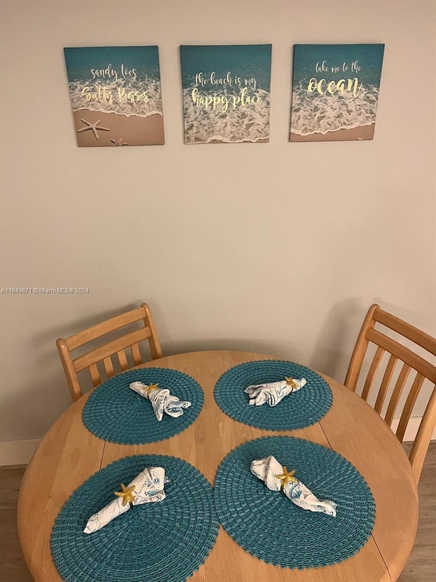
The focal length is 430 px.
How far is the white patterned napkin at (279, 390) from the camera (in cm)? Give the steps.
Edges: (245, 393), (306, 380)
Real size: about 21.0 cm
Apparent size = sqrt((306 - 245)^2 + (393 - 380)^2) = 62 px
Distance from the camera = focal length * real size / apparent size = 430 * 21.0 / 62 = 145.6 cm
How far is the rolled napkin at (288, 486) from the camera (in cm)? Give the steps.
Edges: (253, 460), (333, 517)
Real size: about 24.8 cm
Apparent size = sqrt((333 - 253)^2 + (517 - 460)^2) = 98 px
Distance from the camera = focal length * real size / apparent size = 430 * 24.8 / 98 = 108.8 cm
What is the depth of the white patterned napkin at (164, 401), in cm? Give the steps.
Edges: (129, 384), (181, 415)
Real size: about 20.0 cm
Apparent size = sqrt((181 - 129)^2 + (415 - 384)^2) = 61 px
Distance from the camera = focal length * real size / apparent size = 430 * 20.0 / 61 = 141.0 cm
